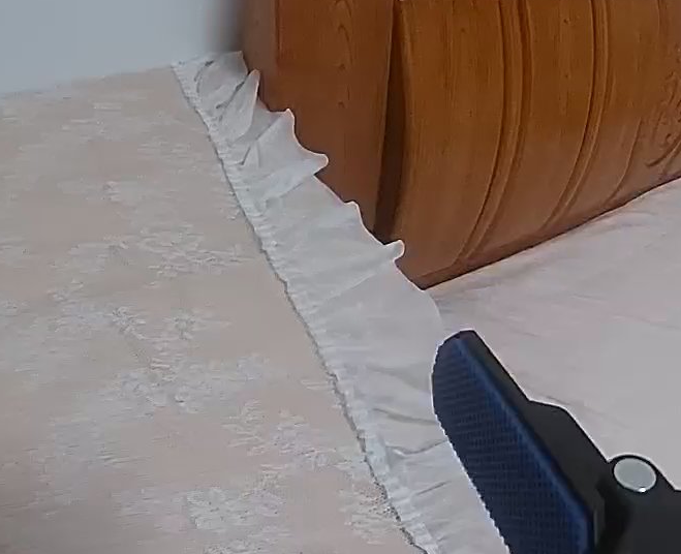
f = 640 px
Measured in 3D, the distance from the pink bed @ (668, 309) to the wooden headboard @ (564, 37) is 50 centimeters.
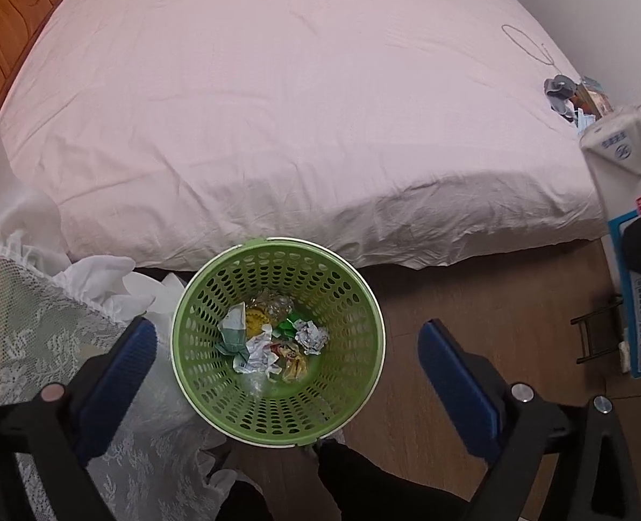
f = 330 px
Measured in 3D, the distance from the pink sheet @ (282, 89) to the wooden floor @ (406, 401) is 89 centimeters.
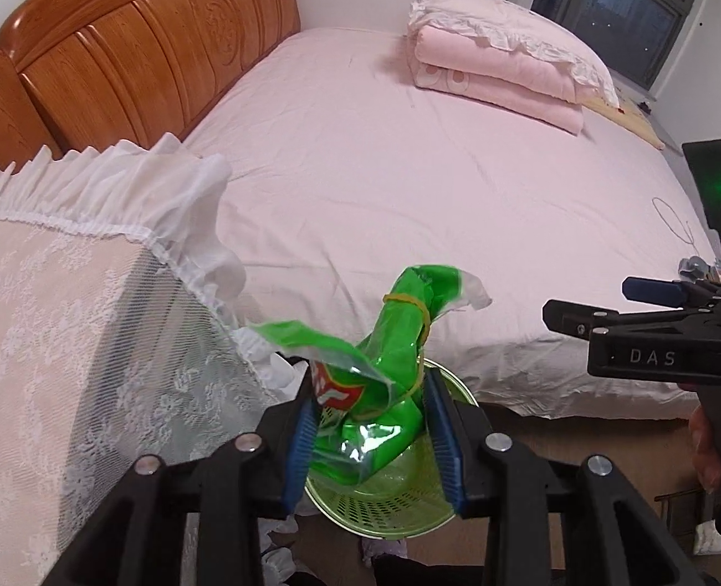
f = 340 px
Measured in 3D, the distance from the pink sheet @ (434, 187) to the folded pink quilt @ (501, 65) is 55 centimeters.
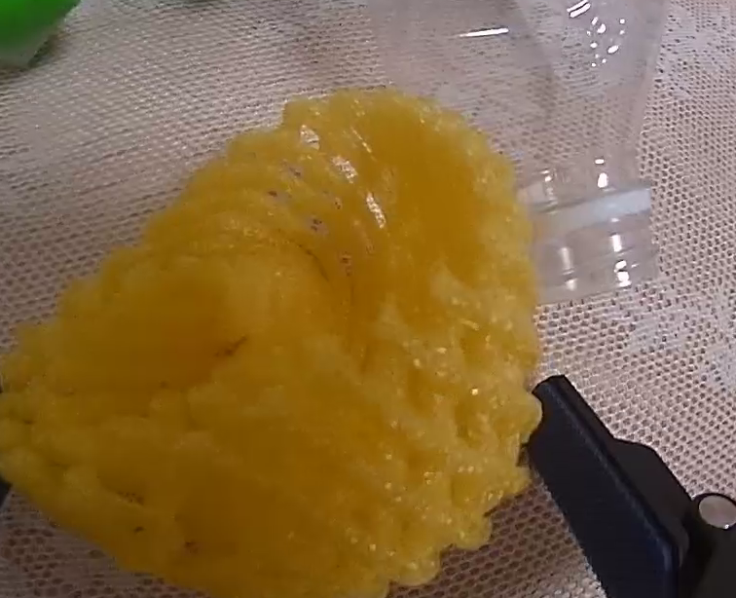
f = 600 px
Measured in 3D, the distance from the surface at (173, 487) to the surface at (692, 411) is 12 centimeters.
